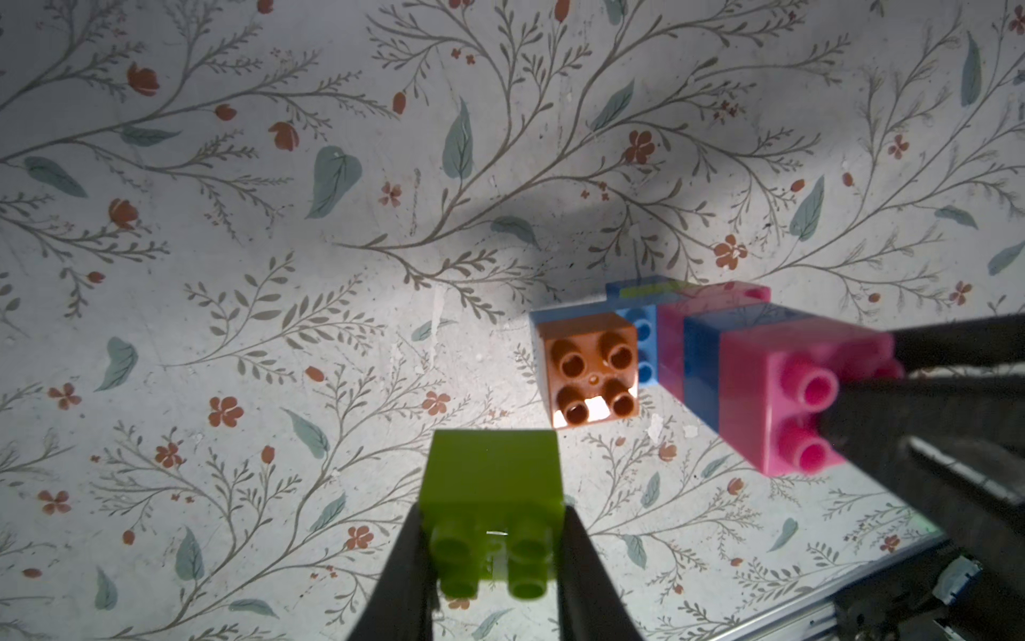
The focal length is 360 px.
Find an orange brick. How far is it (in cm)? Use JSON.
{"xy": [589, 345], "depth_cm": 11.7}
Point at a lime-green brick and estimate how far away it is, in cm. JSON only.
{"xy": [493, 508], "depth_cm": 7.6}
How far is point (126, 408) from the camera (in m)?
0.174
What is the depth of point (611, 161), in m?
0.182
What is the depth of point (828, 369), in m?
0.086
